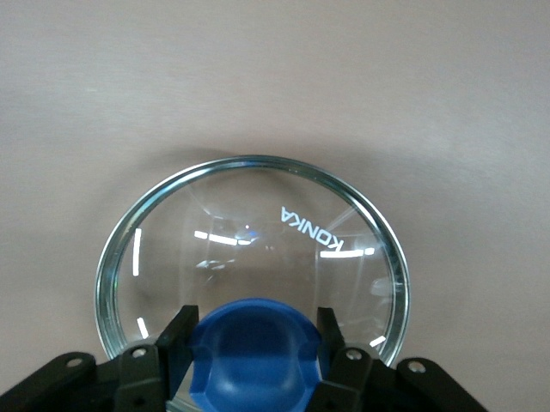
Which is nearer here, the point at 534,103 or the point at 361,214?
the point at 361,214

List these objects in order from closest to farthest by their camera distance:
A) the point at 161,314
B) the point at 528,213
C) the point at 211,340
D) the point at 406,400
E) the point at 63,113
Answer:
the point at 406,400 < the point at 211,340 < the point at 63,113 < the point at 161,314 < the point at 528,213

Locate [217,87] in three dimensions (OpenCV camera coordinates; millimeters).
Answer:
(-35, -72, 194)

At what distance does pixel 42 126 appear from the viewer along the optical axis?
0.611 ft

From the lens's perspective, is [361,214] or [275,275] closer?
[361,214]

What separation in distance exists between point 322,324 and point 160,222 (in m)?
0.12

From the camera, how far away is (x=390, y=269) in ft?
0.67

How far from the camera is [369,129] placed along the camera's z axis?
0.21m

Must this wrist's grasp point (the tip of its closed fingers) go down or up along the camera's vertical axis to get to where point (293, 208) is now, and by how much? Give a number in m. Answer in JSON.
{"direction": "up", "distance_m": 0.063}

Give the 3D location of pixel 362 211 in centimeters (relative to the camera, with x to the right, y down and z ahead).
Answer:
(4.8, 0.1, 19.1)

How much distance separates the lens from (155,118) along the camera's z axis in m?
0.19

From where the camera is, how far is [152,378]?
94mm

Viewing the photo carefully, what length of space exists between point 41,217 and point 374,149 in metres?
0.21

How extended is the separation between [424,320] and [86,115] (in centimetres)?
26.4

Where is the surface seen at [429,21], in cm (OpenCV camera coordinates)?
(9.3, -11.6, 20.2)

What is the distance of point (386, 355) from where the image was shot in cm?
20.1

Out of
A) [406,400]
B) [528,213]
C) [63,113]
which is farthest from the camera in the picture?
[528,213]

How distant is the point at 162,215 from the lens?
0.20 meters

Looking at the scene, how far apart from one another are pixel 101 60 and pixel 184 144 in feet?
0.21

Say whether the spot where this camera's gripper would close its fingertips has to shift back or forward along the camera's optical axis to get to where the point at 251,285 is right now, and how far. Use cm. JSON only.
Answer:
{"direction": "forward", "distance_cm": 5.6}

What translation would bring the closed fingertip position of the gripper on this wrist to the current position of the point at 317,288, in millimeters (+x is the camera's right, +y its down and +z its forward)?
(37, -10, 56)

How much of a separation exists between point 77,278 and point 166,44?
0.15m

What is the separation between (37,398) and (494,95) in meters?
0.28

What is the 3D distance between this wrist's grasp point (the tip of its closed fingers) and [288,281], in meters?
0.06

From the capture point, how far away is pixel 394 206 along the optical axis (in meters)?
0.23

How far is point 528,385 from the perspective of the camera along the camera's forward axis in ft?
0.90
